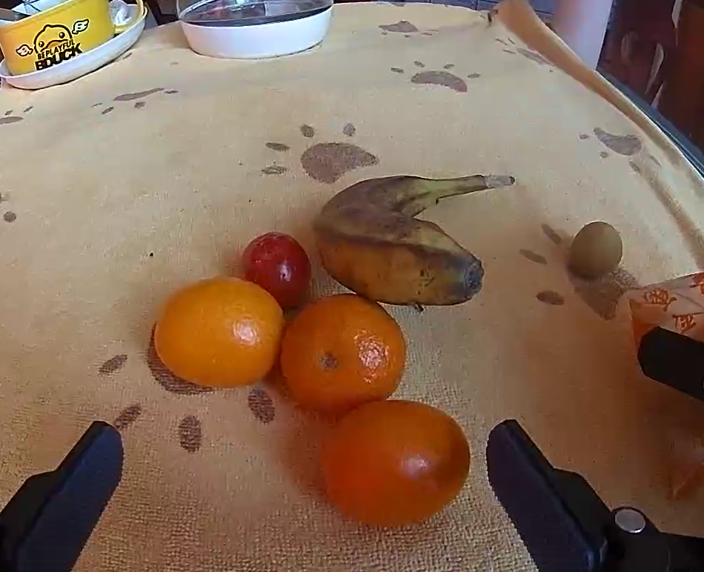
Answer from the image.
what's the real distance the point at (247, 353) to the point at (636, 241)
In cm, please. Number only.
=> 21.9
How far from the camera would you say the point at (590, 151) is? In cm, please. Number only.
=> 28.8
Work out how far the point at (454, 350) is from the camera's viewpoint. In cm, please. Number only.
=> 17.0
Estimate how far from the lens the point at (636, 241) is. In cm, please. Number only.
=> 22.4
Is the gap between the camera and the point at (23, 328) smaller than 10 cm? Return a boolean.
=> false
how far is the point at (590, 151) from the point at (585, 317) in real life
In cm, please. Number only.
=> 16.6
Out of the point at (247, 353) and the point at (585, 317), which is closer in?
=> point at (247, 353)
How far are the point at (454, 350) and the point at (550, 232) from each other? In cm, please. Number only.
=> 9.9
